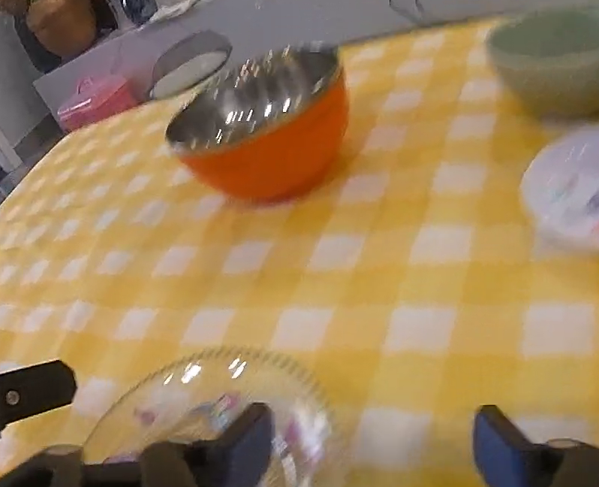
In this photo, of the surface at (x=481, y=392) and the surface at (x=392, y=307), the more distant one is the surface at (x=392, y=307).
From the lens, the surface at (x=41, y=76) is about 235.5 cm away.
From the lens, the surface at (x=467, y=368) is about 22.4 cm away.
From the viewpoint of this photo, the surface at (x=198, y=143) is 38.8 cm away.
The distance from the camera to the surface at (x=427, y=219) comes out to 30.6 cm.
